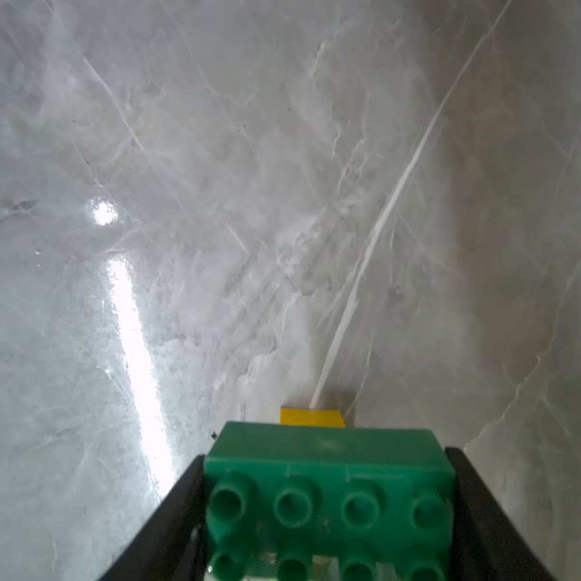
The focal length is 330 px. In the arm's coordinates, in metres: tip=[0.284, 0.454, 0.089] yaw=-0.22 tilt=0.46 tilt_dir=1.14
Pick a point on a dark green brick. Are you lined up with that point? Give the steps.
Dark green brick: at (326, 483)
Where the gripper would land: (308, 475)
Gap right in the image ≈ 0.002 m
Gap up in the image ≈ 0.012 m (measured parallel to the ground, though from here the point appears below the landing spot)
Image right, in the arm's axes = (cos(yaw), sin(yaw)) = (cos(-0.22), sin(-0.22)) = (0.976, -0.218)
Image up, in the arm's axes = (-sin(yaw), cos(yaw)) = (0.218, 0.976)
Move = gap right * image right + gap up * image up = 0.002 * (0.976, -0.218) + 0.012 * (0.218, 0.976) = (0.005, 0.011) m
Goal = tip + move = (0.284, 0.454) + (0.005, 0.011) = (0.289, 0.465) m
Distance to move = sqrt(0.005^2 + 0.011^2) = 0.012 m
Lined up (within 0.02 m)? 0.012 < 0.02, so yes
